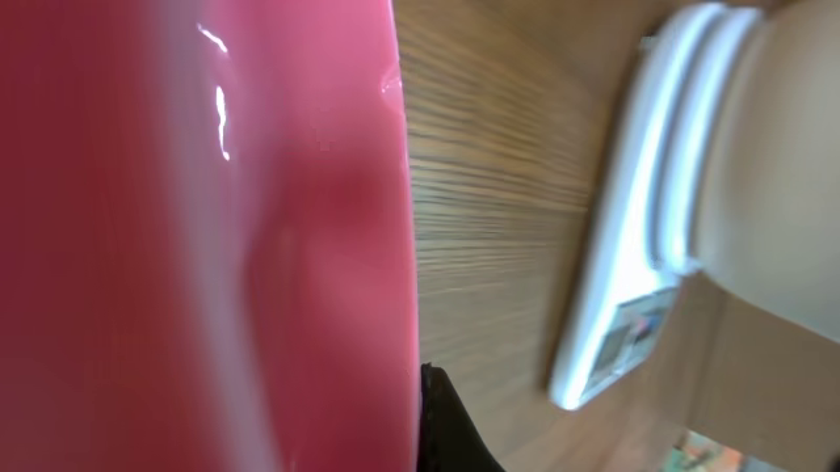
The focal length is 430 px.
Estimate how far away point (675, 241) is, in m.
0.208
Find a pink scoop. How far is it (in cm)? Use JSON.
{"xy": [208, 296], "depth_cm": 7.4}
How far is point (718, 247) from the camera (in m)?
0.195
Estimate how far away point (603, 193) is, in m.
0.204
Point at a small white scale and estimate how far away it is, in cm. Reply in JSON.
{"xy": [637, 264], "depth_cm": 21.2}
